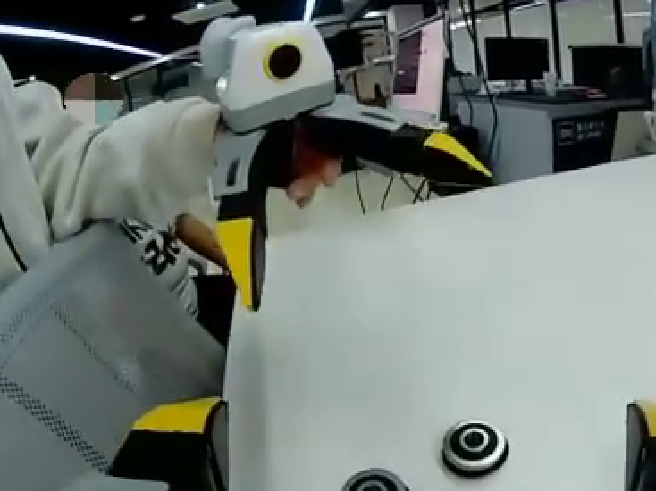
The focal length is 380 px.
Which one's further back, point (151,118) or point (613,134)? Answer in JSON.
Answer:
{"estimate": "point (613,134)"}
How far is point (193,372) to point (347,108)? (Unit: inches) Answer in JSON.
Answer:
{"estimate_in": 11.5}
which of point (347,108) and point (104,190) does the camera see from farther away
Answer in JSON.
Answer:
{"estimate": "point (104,190)"}
which one closer to camera, point (331,72) or point (635,31)? Answer in JSON.
Answer:
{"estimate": "point (331,72)"}
Give me the range from the camera to point (193,372). (Unit: inches) Answer in JSON.
Answer:
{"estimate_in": 14.1}
